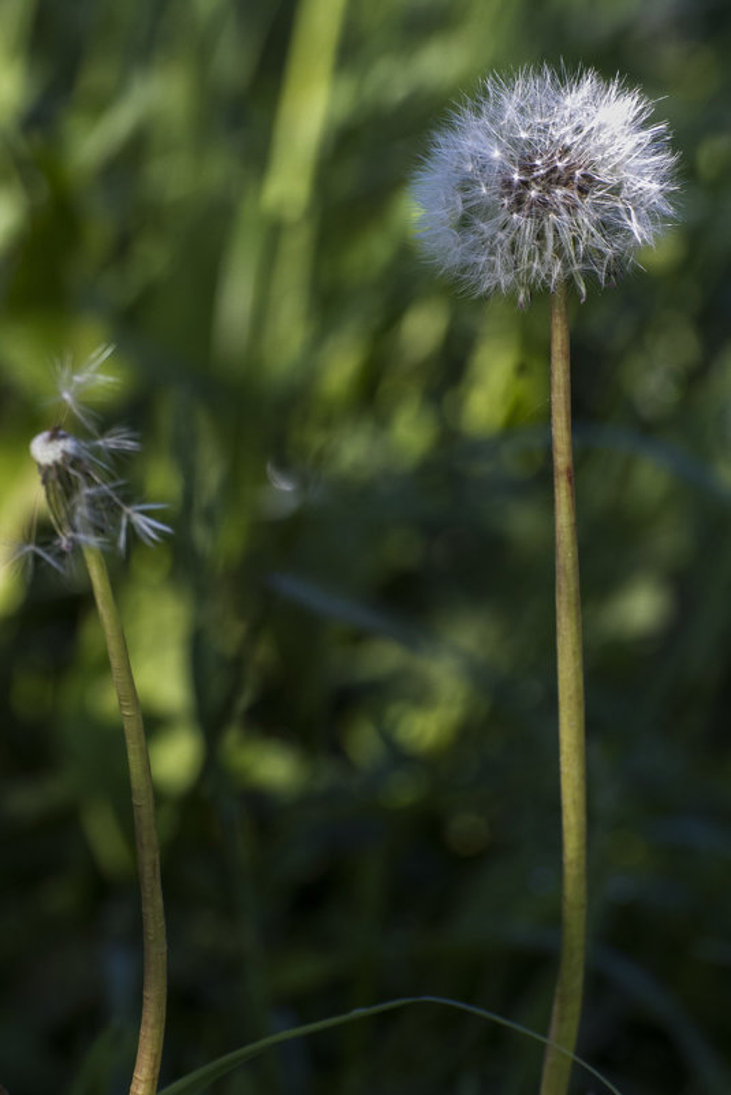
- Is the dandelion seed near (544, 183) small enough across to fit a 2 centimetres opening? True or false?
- false
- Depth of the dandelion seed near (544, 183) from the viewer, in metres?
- Looks like 0.314 metres.
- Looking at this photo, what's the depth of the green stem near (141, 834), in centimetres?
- I'd estimate 30.1 centimetres.
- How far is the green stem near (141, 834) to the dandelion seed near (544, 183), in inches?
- Somewhere around 5.0 inches.
